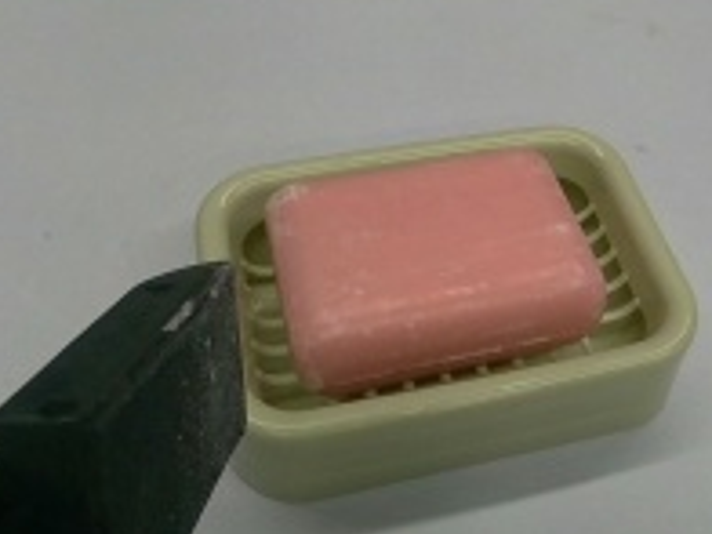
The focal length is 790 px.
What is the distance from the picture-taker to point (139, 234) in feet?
0.825

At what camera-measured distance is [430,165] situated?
0.675 feet

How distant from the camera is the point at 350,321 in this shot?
17.9 centimetres

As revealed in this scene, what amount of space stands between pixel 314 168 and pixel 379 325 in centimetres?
6.2

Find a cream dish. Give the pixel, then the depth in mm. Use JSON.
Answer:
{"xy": [630, 365], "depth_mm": 183}

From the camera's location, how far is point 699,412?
0.209 meters

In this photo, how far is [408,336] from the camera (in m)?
0.181

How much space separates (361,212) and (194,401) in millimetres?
116

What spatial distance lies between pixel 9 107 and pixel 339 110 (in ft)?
0.372

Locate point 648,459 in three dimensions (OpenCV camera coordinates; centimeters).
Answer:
(7.8, 5.1, 20.2)

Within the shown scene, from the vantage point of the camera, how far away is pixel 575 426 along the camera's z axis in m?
0.198

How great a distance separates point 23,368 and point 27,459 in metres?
0.169

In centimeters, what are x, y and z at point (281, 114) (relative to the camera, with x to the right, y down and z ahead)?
(-2.5, -5.4, 28.2)

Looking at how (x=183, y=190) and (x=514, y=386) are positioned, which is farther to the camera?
(x=183, y=190)

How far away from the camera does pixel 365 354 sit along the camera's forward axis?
18.0 centimetres

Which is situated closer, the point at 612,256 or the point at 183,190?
the point at 612,256

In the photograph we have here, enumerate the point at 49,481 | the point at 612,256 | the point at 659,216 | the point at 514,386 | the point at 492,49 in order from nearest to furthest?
the point at 49,481 < the point at 514,386 < the point at 612,256 < the point at 659,216 < the point at 492,49

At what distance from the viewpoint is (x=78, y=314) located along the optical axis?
0.235 metres
